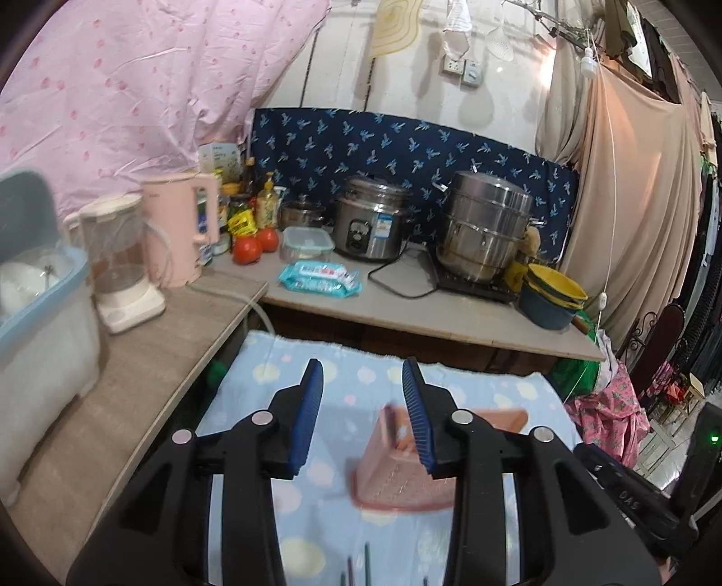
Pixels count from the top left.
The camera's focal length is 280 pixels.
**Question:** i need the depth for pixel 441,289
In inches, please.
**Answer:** The depth is 32.9 inches.

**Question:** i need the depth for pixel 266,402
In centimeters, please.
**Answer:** Estimated at 38.2 centimeters.

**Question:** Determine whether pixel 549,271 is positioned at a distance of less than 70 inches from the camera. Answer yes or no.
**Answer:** yes

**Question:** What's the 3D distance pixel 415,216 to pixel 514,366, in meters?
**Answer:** Roughly 0.710 meters in a straight line.

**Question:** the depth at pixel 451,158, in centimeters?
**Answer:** The camera is 97.0 centimeters from pixel 451,158.

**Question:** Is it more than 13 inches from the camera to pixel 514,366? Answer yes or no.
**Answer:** yes

